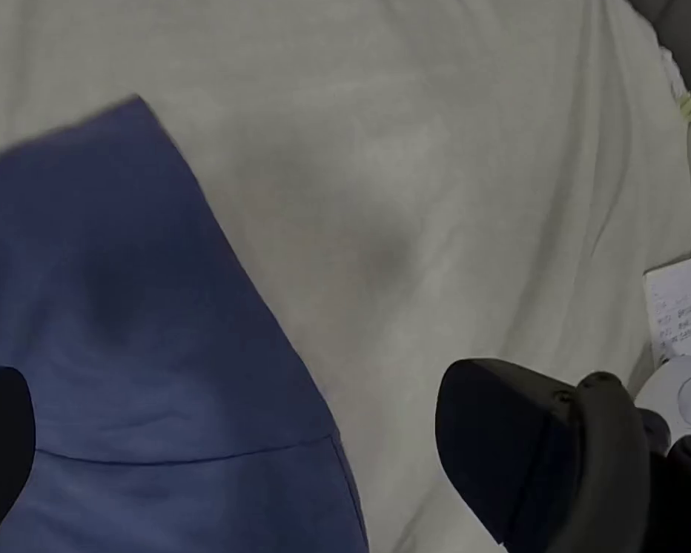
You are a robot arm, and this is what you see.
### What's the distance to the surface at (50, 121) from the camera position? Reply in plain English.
The camera sees the surface at (50, 121) at a depth of 18.6 centimetres.

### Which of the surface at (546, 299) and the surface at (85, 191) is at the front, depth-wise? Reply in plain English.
Comparing the surface at (546, 299) with the surface at (85, 191), the nearer to the camera is the surface at (85, 191).

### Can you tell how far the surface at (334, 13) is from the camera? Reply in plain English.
The estimated depth of the surface at (334, 13) from the camera is 25.3 centimetres.

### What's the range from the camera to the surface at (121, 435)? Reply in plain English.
Seen from the camera, the surface at (121, 435) lies at a depth of 15.7 centimetres.

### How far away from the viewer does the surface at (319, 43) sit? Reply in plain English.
The distance between the lens and the surface at (319, 43) is 24.2 centimetres.

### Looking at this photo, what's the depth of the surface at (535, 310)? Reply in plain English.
Along the camera's viewing axis, the surface at (535, 310) is 22.6 centimetres out.

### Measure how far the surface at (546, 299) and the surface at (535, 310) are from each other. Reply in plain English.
The distance of the surface at (546, 299) from the surface at (535, 310) is about 1.0 centimetres.

